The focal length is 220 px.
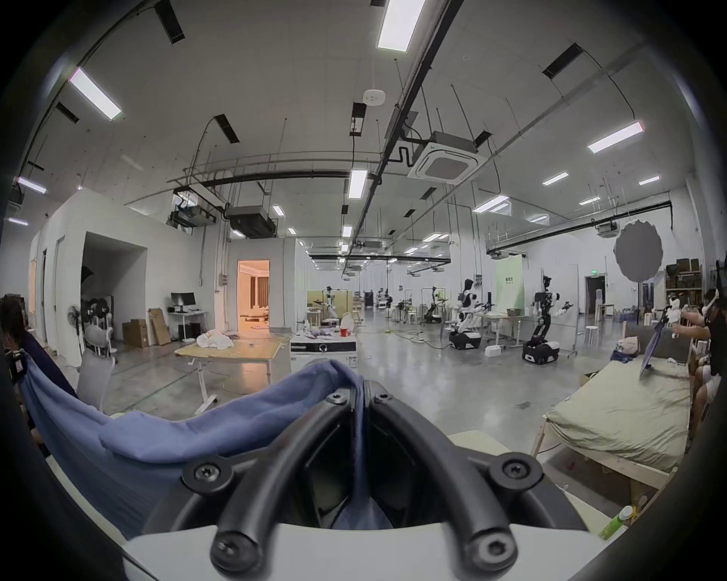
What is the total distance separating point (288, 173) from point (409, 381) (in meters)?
4.501

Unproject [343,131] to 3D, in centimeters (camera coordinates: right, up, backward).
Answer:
(-49.9, 403.0, -443.7)

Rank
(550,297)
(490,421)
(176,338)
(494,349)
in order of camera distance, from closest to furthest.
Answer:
(490,421)
(550,297)
(494,349)
(176,338)

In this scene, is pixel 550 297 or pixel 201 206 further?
pixel 201 206

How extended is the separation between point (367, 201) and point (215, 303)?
524.2cm

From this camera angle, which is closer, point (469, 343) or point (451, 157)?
point (451, 157)

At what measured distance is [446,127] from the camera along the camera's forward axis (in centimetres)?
401.9

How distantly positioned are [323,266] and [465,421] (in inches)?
300.99

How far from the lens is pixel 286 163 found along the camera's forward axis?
5.421 metres

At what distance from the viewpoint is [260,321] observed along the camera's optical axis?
6638 millimetres

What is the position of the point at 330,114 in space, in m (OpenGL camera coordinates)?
(-0.760, 4.073, -3.818)

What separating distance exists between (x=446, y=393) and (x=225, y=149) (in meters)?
7.475

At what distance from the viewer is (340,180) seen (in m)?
6.949

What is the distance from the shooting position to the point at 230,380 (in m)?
2.631

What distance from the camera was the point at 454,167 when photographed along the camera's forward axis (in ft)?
9.620

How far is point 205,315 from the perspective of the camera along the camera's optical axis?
519.2cm

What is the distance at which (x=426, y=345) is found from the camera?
16.374ft

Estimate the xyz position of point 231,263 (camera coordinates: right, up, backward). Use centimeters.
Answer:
(-430.4, 90.3, -613.2)

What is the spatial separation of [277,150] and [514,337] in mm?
8052

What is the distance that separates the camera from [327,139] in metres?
4.706

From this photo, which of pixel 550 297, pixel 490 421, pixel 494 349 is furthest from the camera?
pixel 494 349

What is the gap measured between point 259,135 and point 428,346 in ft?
22.430

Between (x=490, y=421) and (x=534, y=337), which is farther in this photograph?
(x=534, y=337)
